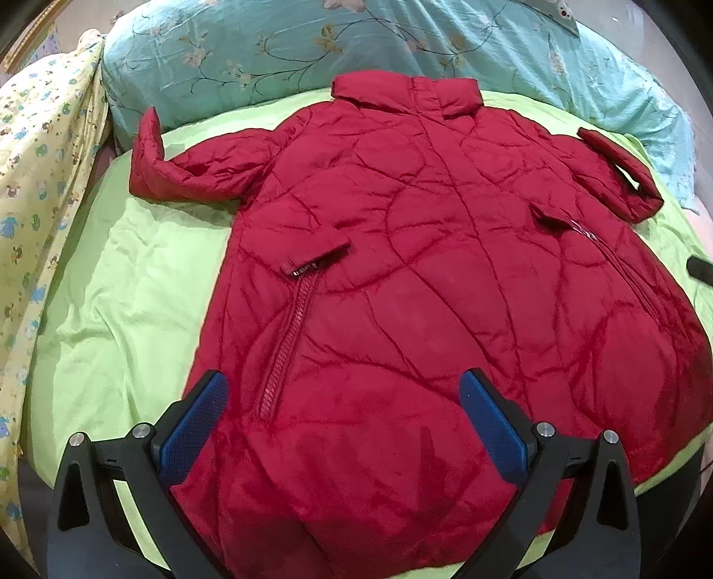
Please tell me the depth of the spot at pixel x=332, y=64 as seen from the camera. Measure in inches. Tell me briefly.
The depth is 15.5 inches.
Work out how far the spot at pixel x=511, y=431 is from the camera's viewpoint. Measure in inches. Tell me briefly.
2.6 inches from the camera.
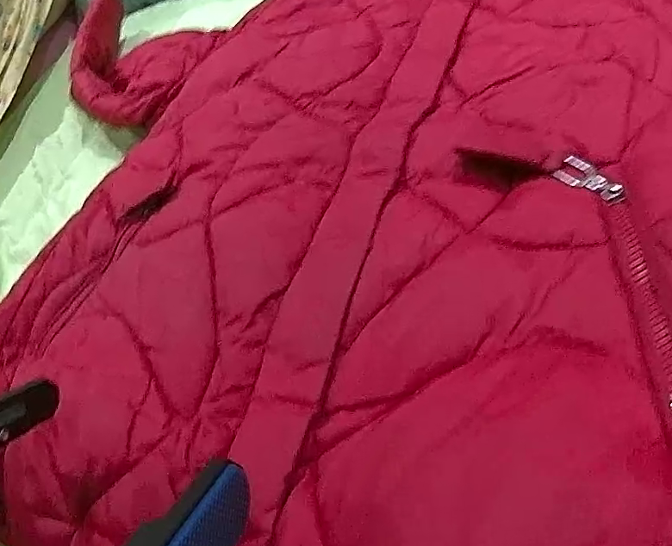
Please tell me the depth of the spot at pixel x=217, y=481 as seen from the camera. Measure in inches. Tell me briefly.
The depth is 4.0 inches.
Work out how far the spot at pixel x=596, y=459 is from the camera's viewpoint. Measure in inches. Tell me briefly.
5.4 inches from the camera.
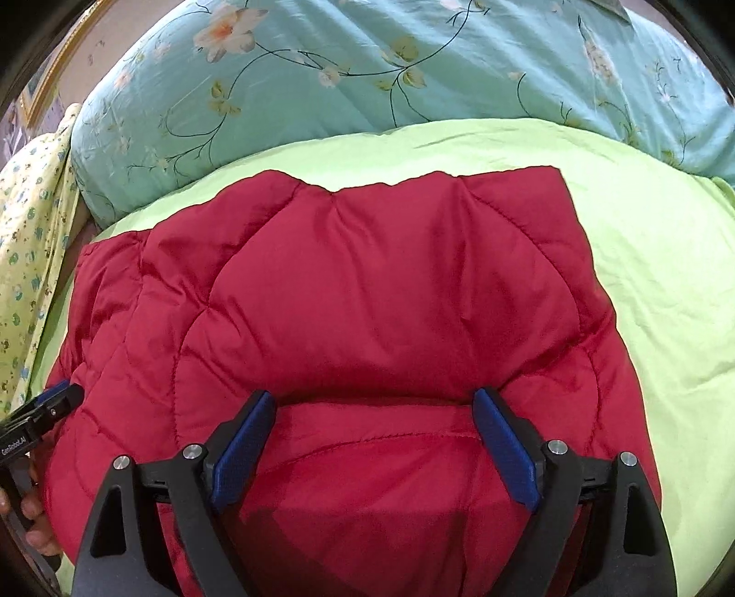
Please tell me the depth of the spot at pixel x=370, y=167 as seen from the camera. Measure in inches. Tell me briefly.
The depth is 11.5 inches.
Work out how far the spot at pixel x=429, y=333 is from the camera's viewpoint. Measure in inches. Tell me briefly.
4.0 inches from the camera.
